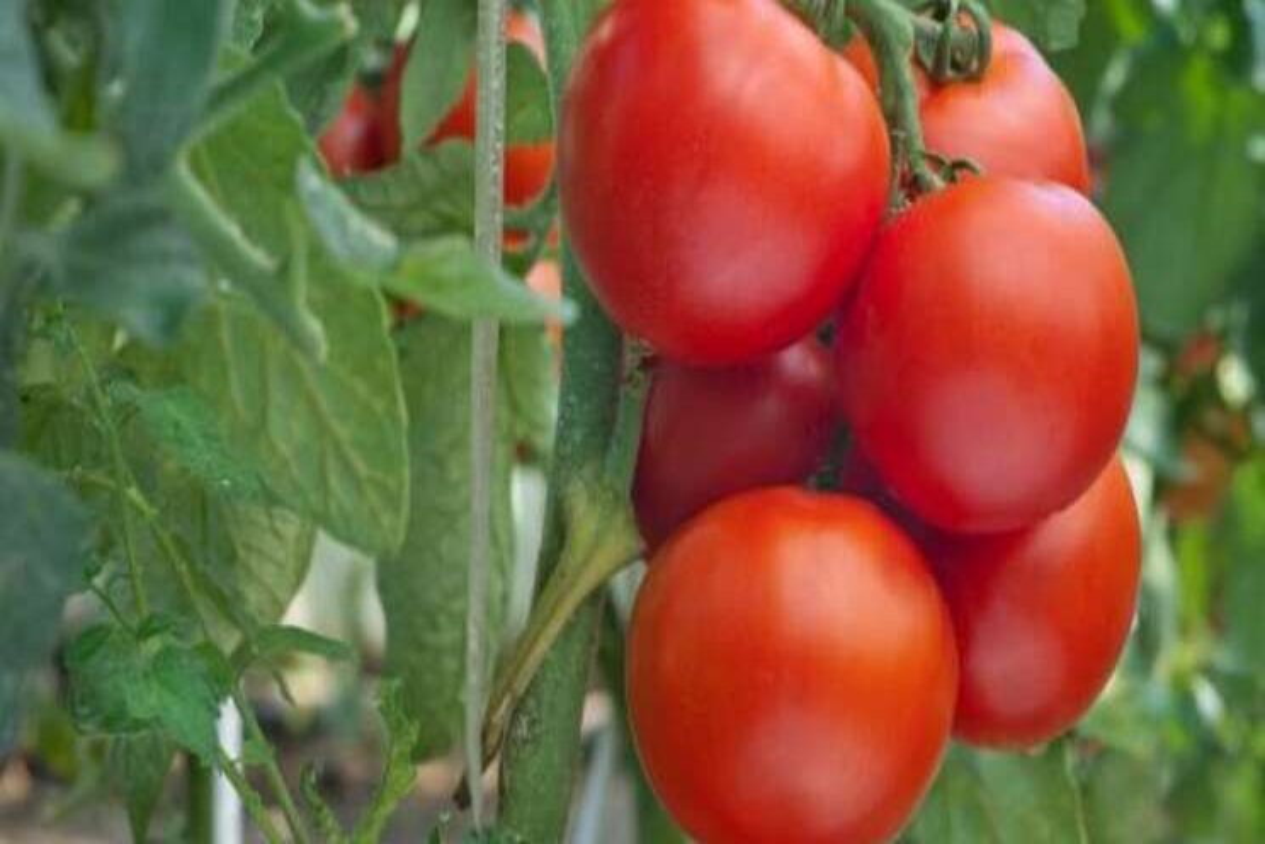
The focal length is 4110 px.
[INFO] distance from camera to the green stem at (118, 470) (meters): 0.931
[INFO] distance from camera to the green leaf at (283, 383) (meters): 0.945
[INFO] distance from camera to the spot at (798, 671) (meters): 0.900
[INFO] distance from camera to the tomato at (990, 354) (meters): 0.906
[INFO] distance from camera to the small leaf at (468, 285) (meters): 0.743
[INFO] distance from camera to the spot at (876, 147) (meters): 0.911
